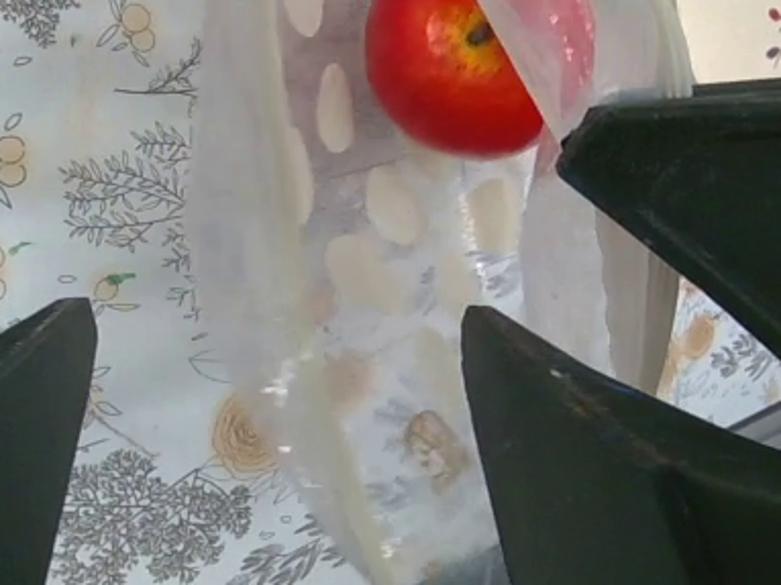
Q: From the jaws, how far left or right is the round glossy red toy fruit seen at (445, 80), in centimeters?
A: right: 5.4 cm
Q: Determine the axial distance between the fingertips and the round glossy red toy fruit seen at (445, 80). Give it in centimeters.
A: around 12.1 cm
